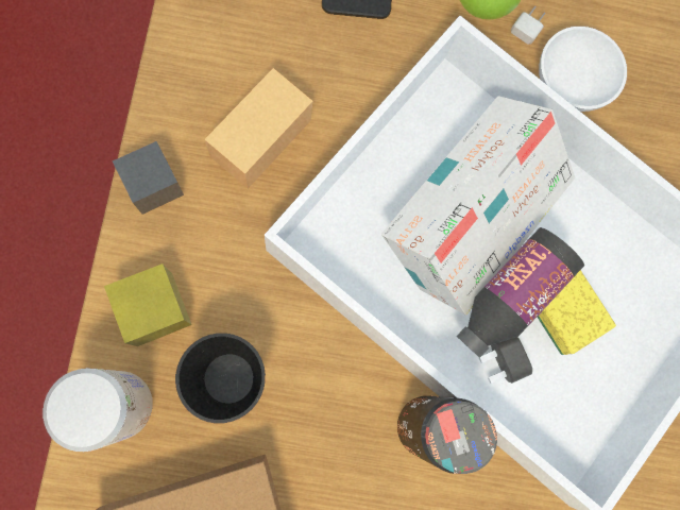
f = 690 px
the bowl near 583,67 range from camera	0.778 metres
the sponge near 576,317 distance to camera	0.695 metres
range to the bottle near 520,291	0.630 metres
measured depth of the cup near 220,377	0.684 metres
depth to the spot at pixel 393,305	0.712 metres
